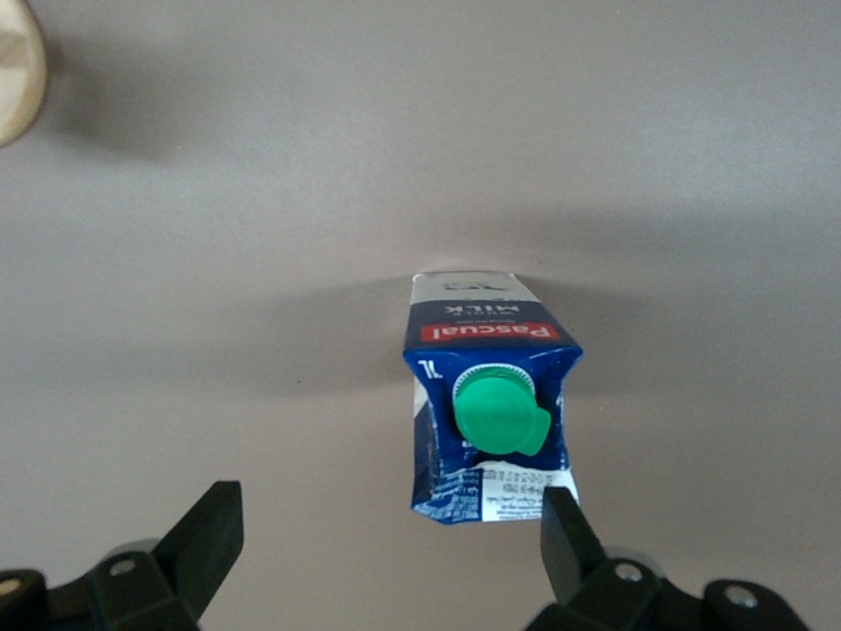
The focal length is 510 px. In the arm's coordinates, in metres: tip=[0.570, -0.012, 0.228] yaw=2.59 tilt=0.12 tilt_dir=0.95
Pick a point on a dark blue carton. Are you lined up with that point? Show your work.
Dark blue carton: at (486, 381)
Spot straight below the gripper: (413, 339)
Offset right in the picture ≈ 0.034 m
Offset up in the picture ≈ 0.033 m, after correcting for the viewing angle (in raw pixels, the point is below the landing spot)
Picture right, in the arm's axes = (cos(yaw), sin(yaw)) = (cos(2.59), sin(2.59)) = (-0.852, 0.524)
Picture up, in the arm's axes = (-sin(yaw), cos(yaw)) = (-0.524, -0.852)
Move = offset right · picture right + offset up · picture up = 0.034 · (-0.852, 0.524) + 0.033 · (-0.524, -0.852) = (-0.046, -0.010) m
Goal = tip + move = (0.570, -0.012) + (-0.046, -0.010) = (0.524, -0.022) m
Distance to move = √((-0.046)² + (-0.010)²) = 0.047 m
Lined up (within 0.02 m)? 0.047 ≥ 0.02, so no
